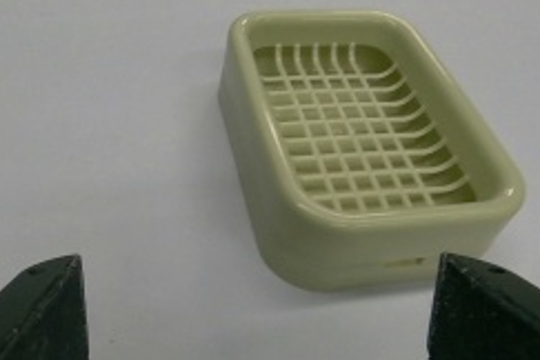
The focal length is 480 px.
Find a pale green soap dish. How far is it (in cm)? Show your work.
Position in the image: (381, 176)
Edge pixels: (240, 171), (474, 109)
Span in the image = √((474 − 240)² + (171 − 109)²) = 242 px
Real span ≈ 9.0 cm
Depth = focal length × real span ÷ span in the image = 480 × 9.0 ÷ 242 = 17.9 cm
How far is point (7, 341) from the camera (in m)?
0.068
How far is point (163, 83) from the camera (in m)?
0.227
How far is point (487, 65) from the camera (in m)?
0.255
